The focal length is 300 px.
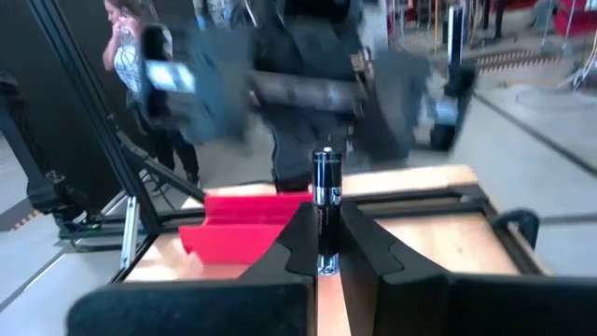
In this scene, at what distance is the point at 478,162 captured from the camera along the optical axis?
2256 millimetres

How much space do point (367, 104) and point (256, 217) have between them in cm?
49.7

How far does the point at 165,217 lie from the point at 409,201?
575 millimetres

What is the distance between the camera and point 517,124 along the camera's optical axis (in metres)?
2.666

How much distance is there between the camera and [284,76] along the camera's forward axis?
167 mm

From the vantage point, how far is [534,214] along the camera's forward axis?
1.677ft

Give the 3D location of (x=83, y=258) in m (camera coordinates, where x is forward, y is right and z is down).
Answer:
(0.707, -0.500, 0.215)

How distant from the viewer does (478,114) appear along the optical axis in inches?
119.81

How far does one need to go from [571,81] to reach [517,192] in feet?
7.285

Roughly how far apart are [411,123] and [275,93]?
75mm

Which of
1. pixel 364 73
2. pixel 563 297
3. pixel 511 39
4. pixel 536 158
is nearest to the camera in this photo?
pixel 563 297

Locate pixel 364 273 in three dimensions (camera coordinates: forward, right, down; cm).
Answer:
(7.1, 1.6, 2.5)

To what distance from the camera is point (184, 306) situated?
0.035 metres

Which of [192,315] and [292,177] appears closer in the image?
[192,315]

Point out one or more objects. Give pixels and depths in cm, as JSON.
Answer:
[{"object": "single battery", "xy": [325, 202], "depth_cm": 10.3}]

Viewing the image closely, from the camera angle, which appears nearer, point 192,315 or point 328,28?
point 192,315

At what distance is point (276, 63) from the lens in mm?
166

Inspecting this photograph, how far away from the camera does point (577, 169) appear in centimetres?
196.2
